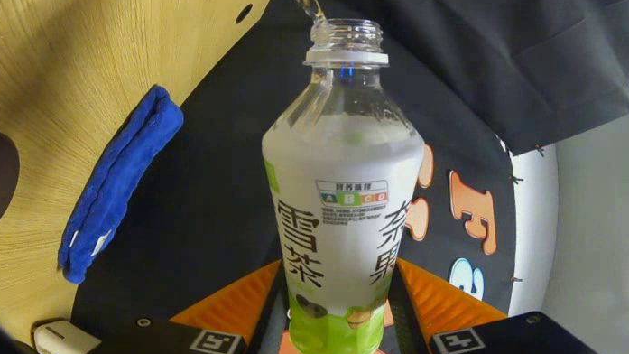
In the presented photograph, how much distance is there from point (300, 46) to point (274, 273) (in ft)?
2.199

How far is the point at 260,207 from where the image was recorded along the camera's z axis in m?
0.513

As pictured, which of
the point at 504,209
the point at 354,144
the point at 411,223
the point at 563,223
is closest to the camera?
the point at 354,144

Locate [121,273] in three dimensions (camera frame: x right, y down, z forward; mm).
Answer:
(-319, 195, 379)

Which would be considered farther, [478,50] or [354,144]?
[478,50]

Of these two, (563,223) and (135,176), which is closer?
(135,176)

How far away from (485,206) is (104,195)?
3.648 feet

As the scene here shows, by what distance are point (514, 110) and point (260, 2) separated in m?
1.148

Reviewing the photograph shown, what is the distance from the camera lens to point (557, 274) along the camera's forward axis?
1401mm

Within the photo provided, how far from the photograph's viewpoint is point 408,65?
2.861 ft

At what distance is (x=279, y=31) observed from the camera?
25.25 inches

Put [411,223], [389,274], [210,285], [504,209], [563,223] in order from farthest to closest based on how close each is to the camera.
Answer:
[563,223] → [504,209] → [411,223] → [210,285] → [389,274]

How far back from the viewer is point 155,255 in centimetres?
41.3

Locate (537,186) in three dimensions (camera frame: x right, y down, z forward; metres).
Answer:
(1.348, 0.129, 1.396)

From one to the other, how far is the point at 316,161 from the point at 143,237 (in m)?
0.460

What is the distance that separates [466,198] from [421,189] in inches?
10.21

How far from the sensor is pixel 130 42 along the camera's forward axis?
20.7 cm

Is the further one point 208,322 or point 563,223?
point 563,223

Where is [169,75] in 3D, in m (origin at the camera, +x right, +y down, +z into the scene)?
(-0.217, -0.159, 0.363)

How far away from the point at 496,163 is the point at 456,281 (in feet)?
2.206

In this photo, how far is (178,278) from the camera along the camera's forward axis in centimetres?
41.5

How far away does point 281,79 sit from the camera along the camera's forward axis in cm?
60.1

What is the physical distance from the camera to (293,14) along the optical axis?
677 millimetres
